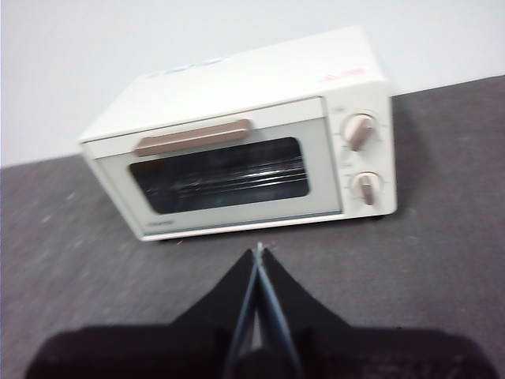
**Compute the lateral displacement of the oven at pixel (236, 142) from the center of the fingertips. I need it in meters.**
left 0.025 m

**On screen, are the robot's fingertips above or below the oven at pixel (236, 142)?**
below

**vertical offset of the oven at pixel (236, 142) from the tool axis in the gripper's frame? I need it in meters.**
down 0.027 m

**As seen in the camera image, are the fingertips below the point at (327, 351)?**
no

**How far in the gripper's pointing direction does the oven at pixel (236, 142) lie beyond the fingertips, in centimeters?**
28.9 cm

